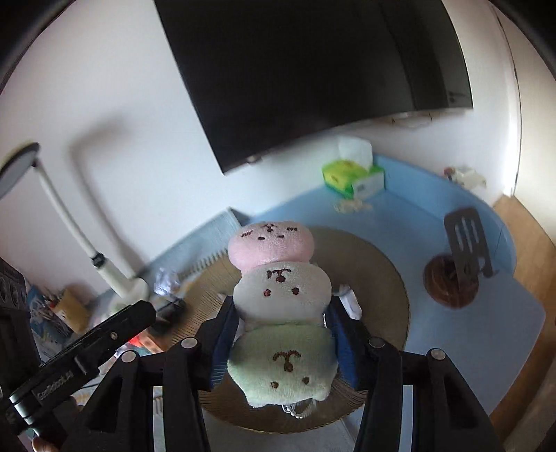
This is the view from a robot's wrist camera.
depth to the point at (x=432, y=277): 24.9 centimetres
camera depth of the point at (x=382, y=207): 40.8 centimetres
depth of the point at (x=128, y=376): 5.1 centimetres
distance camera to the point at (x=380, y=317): 19.4 centimetres
